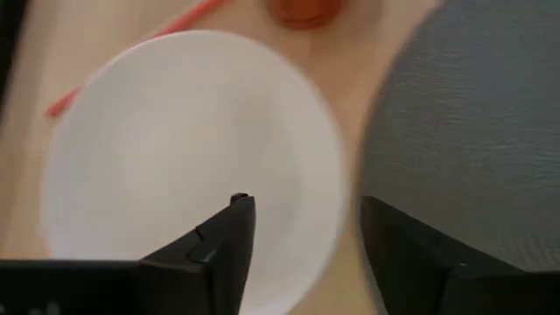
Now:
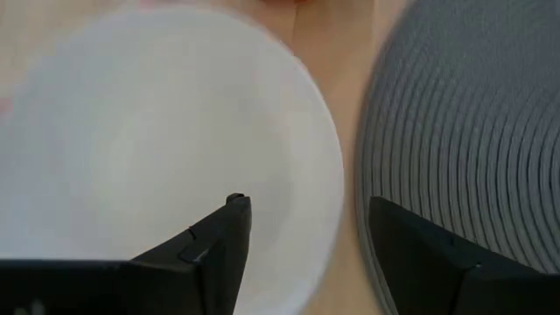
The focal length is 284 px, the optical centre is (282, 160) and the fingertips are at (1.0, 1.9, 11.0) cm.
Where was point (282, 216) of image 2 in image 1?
[289, 214]
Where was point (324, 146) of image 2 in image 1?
[329, 153]
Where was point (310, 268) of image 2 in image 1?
[313, 262]
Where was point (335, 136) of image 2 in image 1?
[340, 144]
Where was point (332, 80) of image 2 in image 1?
[341, 96]
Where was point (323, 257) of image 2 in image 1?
[325, 252]
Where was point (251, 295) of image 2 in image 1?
[259, 287]
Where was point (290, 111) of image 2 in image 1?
[300, 122]
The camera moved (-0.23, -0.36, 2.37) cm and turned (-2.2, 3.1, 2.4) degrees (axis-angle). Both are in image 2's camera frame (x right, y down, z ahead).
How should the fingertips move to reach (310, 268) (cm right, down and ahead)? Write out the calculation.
Match in image 1: (313, 262)
Lens distortion: small
Corrected for the turn = (313, 262) rotated by (2.2, -3.1, -2.4) degrees = (301, 248)
Disparity in y = 248 - 268 = -20 px
Pixels from centre = 248 - 160 = 88 px
Depth = (focal length * move down - pixels from centre * move ahead) / disparity = (284 * (-0.36) - 88 * 2.37) / (-20) = (-102.24 - 208.56) / (-20) = -310.8 / (-20) = 15.5 cm
Right of the camera = (x - centre x) * depth / focal length = (310 - 282) * 15.5 / 284 = 1.5 cm
Down from the camera = (y - centre y) * depth / focal length = (268 - 160) * 15.5 / 284 = 5.9 cm
From the fingertips = (right, down, depth) - fingertips = (1.5, 5.9, 15.5) - (1.0, 1.9, 11.0) = (0.5, 4.0, 4.5) cm
Between the fingers? no
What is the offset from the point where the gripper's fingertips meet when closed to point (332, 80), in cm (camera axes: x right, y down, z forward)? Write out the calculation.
Match in image 1: (341, 96)
Lens distortion: small
Corrected for the turn = (341, 96) rotated by (2.2, -3.1, -2.4) degrees = (323, 83)
Disparity in x = 323 - 332 = -9 px, too small to triangulate
Depth ≈ 17.0 cm
Right of the camera = (x - centre x) * depth / focal length = (332 - 282) * 17.0 / 284 = 3.0 cm
Down from the camera = (y - centre y) * depth / focal length = (80 - 160) * 17.0 / 284 = -4.8 cm
From the fingertips = (right, down, depth) - fingertips = (3.0, -4.8, 17.0) - (1.0, 1.9, 11.0) = (2.0, -6.7, 6.0) cm
Between the fingers? no
